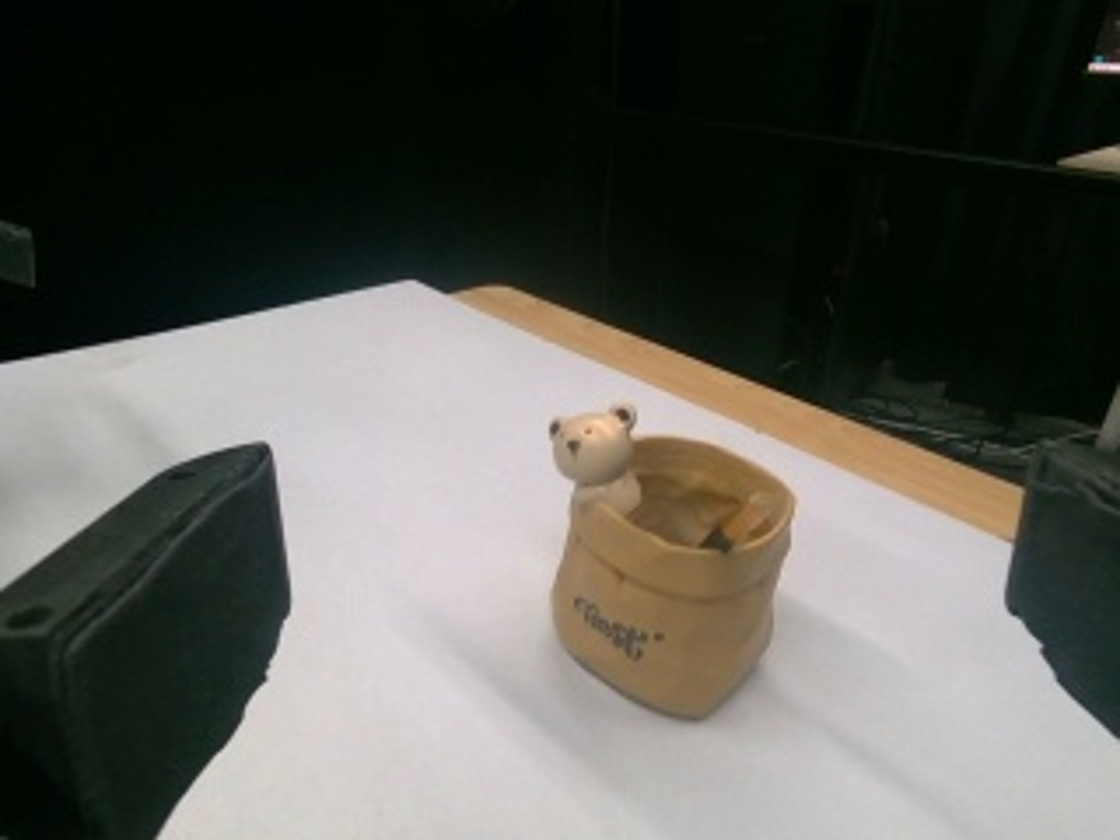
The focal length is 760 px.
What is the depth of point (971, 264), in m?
1.902
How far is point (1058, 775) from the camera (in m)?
0.258
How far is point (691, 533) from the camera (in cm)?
31.0
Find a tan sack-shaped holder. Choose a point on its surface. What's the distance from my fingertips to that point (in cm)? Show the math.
Where the fingertips would meet: at (635, 478), depth ≈ 11.2 cm
Tan sack-shaped holder: at (663, 603), depth ≈ 25.0 cm
Ahead = object depth − fingertip depth = 25.0 − 11.2 = 13.8 cm
Right of the fingertips ≈ 2.0 cm
Down from the fingertips ≈ 5.2 cm
Straight-line distance = √(ahead² + right² + down²) = √(13.8² + 2.0² + 5.2²) = 14.9 cm
